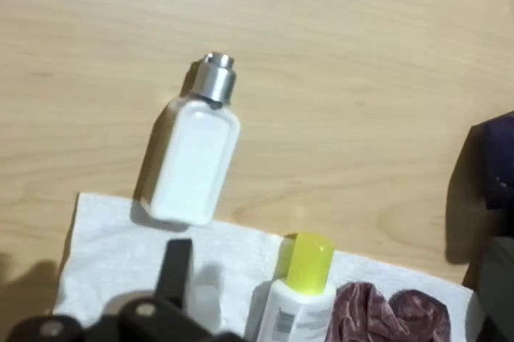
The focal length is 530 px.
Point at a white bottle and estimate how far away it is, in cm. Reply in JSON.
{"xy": [198, 155], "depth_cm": 24.4}
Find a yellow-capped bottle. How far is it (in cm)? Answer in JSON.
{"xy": [299, 307], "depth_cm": 28.4}
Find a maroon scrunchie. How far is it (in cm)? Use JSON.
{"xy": [390, 324], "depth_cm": 31.1}
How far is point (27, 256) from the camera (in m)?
0.25
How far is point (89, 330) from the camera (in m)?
0.12
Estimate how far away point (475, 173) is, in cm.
33.8
